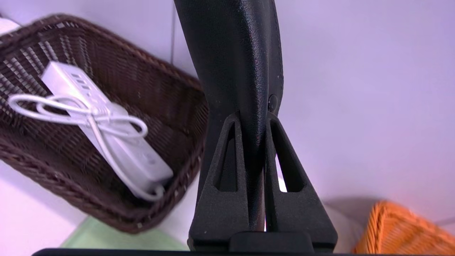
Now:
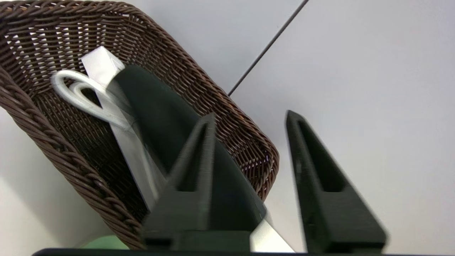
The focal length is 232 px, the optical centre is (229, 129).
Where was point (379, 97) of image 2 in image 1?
[284, 17]
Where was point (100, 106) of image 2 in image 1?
[66, 113]
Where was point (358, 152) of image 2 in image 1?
[293, 78]
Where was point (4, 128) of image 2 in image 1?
hidden
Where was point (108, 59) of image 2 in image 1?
[62, 71]
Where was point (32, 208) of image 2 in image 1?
[46, 203]
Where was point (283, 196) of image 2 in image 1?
hidden
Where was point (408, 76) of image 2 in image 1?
out of view
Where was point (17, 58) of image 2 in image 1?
out of view
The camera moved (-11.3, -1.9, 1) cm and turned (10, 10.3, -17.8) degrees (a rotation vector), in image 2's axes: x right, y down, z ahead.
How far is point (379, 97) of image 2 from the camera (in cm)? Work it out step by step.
Same point in image 1: (284, 17)
Lens distortion: small
Without the rotation = (284, 17) rotated by (-10, -10.3, 17.8) degrees = (263, 79)
Shift in x = 263 - 379 = -116 px
Pixels from centre = 263 - 229 = 34 px
Depth = (focal length * move right - pixels from centre * move ahead) / shift = (232 * (-11.3) - 34 * 1) / (-116) = (-2621.6 - 34) / (-116) = -2655.6 / (-116) = 22.9 cm
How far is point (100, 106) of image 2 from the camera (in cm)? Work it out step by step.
Same point in image 1: (66, 113)
Lens distortion: small
Without the rotation = (66, 113) rotated by (-10, -10.3, 17.8) degrees = (7, 91)
Shift in x = 7 - 100 = -93 px
Pixels from centre = 7 - 229 = -222 px
Depth = (focal length * move right - pixels from centre * move ahead) / shift = (232 * (-11.3) - (-222) * 1) / (-93) = (-2621.6 - (-222)) / (-93) = -2399.6 / (-93) = 25.8 cm
